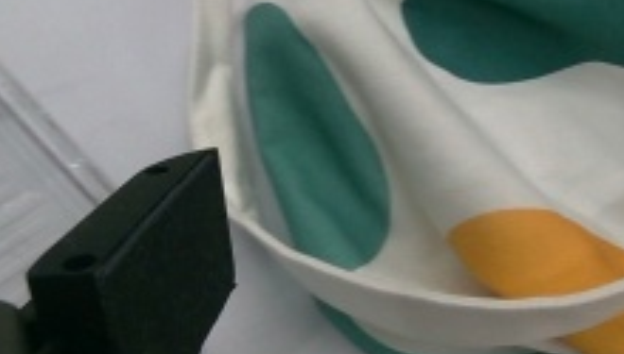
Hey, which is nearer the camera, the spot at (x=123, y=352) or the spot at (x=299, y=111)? spot at (x=123, y=352)
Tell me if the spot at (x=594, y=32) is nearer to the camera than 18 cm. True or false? False
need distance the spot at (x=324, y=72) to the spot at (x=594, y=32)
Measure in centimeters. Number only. 10.4
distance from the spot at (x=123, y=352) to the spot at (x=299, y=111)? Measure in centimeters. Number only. 15.3
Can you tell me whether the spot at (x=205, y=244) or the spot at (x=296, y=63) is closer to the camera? spot at (x=205, y=244)
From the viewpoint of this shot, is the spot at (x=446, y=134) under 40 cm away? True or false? True
